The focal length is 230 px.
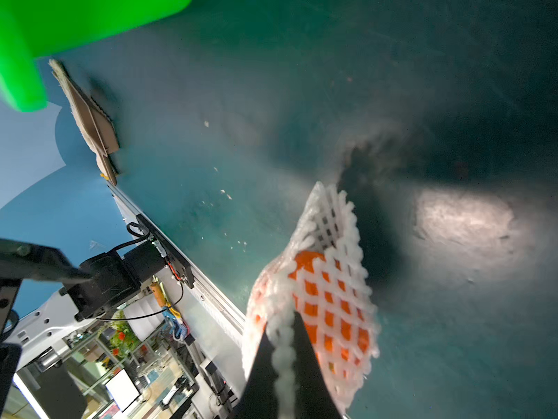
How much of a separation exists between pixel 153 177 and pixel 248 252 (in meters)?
0.20

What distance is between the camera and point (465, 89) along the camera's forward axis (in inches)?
3.02

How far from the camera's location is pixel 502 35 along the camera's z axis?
0.07 metres

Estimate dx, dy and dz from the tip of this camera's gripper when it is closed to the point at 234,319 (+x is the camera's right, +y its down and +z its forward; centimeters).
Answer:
(-7.0, 11.6, 28.4)

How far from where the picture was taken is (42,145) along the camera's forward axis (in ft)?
1.72

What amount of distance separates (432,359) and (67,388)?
3.969 ft

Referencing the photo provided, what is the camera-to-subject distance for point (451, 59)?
7.5 cm

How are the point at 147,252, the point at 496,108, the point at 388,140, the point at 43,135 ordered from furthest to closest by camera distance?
the point at 43,135
the point at 147,252
the point at 388,140
the point at 496,108

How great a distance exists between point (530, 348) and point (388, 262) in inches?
2.41

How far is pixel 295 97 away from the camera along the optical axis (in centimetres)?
12.1

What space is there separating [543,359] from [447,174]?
0.08 metres

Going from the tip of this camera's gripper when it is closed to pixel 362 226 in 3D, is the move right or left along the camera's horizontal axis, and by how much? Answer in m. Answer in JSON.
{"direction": "right", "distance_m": 0.045}

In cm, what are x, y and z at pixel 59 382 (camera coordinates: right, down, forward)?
(-75.0, 54.9, 83.2)

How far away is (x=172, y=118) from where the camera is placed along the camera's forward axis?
218mm

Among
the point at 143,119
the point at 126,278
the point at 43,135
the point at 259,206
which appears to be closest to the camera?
the point at 259,206

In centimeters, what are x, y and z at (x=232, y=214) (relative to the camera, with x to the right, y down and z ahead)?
(-4.5, 0.3, 22.4)

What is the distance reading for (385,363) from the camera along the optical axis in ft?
0.57

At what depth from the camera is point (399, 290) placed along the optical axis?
0.439 ft

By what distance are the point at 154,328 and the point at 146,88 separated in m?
0.93

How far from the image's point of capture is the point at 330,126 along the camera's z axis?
0.12m

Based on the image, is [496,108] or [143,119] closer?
[496,108]

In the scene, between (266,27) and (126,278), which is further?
(126,278)

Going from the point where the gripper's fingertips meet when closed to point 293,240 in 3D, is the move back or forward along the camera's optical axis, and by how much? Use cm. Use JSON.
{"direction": "forward", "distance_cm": 2.0}

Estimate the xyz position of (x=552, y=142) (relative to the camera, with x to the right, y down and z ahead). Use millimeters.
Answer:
(83, -19, 70)

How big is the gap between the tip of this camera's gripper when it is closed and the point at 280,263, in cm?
2.6

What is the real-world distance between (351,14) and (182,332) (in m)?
0.94

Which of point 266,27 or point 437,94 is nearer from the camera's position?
point 437,94
